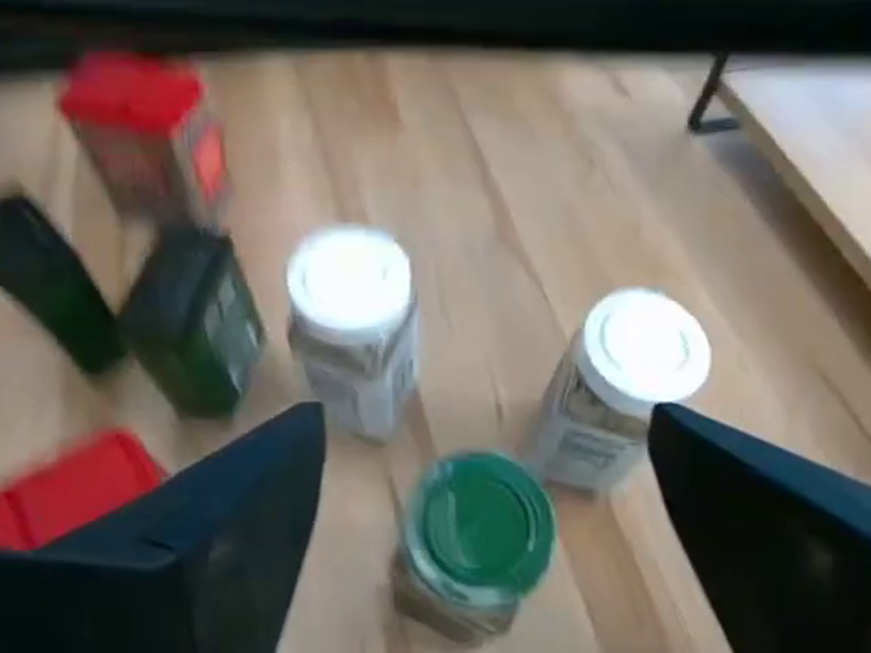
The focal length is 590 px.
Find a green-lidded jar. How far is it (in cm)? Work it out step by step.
Pixel: (479, 529)
Edges: (408, 508), (541, 578)
Apparent span = √((541 − 408)² + (578 − 508)²) = 150 px
Actual span ≈ 4.2 cm
Distance from the camera = focal length × actual span / apparent span = 590 × 4.2 / 150 = 16.5 cm
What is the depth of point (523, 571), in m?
0.163
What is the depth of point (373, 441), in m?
0.294
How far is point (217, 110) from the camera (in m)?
0.414
